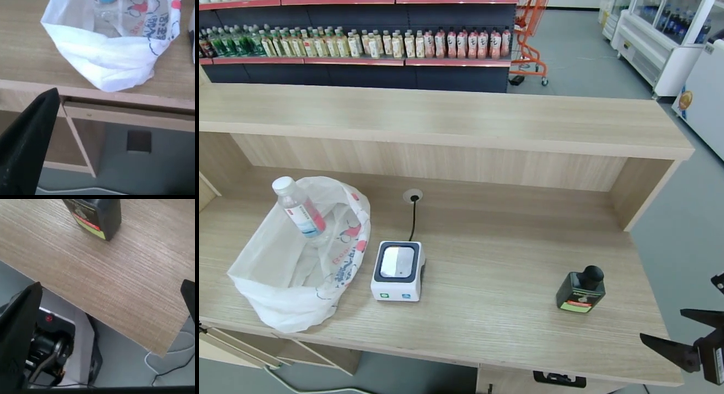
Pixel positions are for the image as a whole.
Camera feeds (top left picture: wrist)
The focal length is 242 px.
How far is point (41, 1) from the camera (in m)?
0.579
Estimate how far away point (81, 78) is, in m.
0.450
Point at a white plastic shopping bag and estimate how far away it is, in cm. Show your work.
Position in the image: (115, 49)
Endpoints: (46, 30), (179, 30)
Span in the image = 179 - 46 = 133 px
Real span ≈ 23.3 cm
Depth = focal length · real span / span in the image = 242 · 23.3 / 133 = 42.4 cm
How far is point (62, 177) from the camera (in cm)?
106.7
